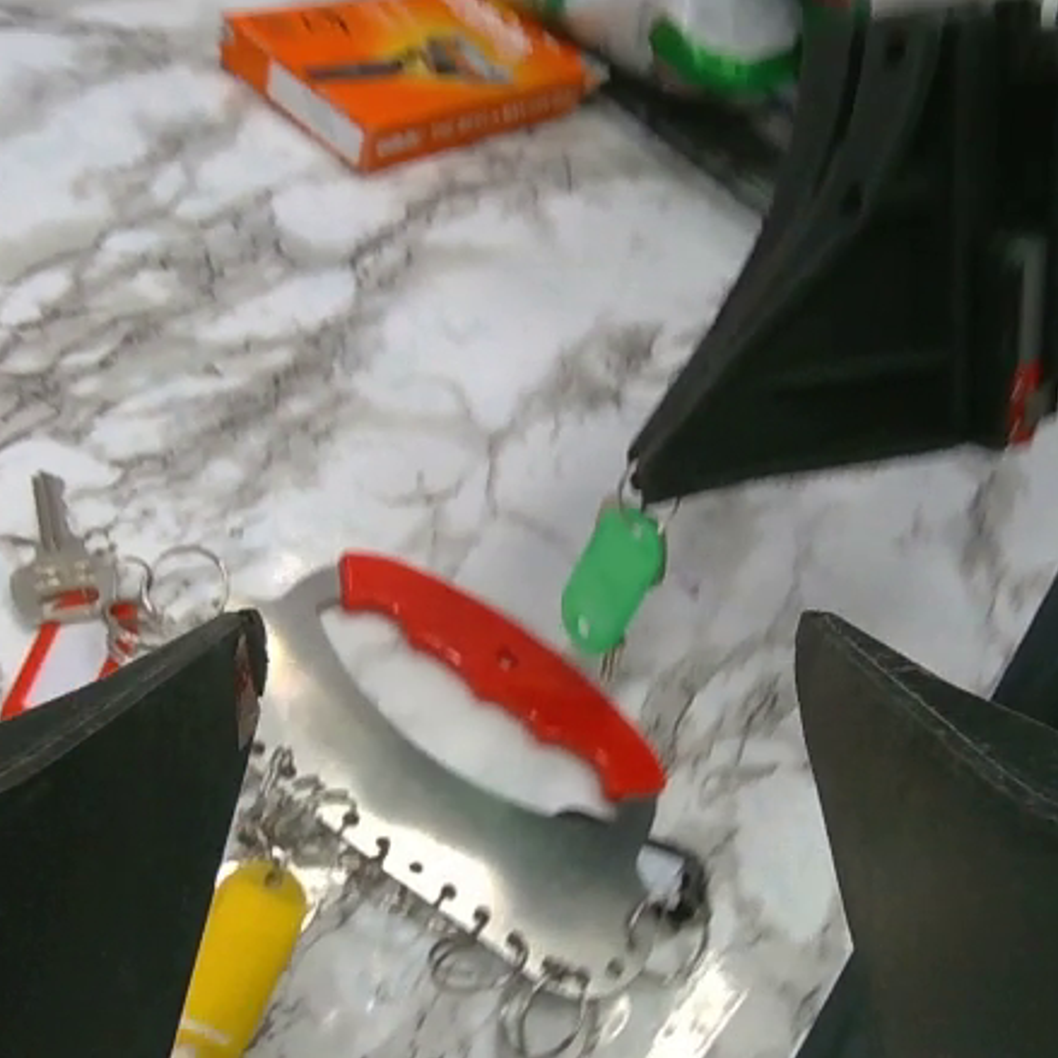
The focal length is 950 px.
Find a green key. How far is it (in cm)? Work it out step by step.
Position in the image: (613, 582)
Opposite edges: (577, 562), (644, 596)
Apparent span = √((644 - 577)² + (596 - 562)²) = 75 px
Actual span ≈ 2.0 cm
Distance from the camera = focal length × actual span / apparent span = 950 × 2.0 / 75 = 25.3 cm
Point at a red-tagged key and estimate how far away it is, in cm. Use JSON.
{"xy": [49, 618], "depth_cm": 24.5}
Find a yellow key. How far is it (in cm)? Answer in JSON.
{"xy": [237, 967], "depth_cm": 20.5}
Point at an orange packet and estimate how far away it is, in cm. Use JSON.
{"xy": [403, 75], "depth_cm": 46.5}
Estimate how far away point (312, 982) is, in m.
0.215
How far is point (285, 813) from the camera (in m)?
0.236
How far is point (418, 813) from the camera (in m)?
0.248
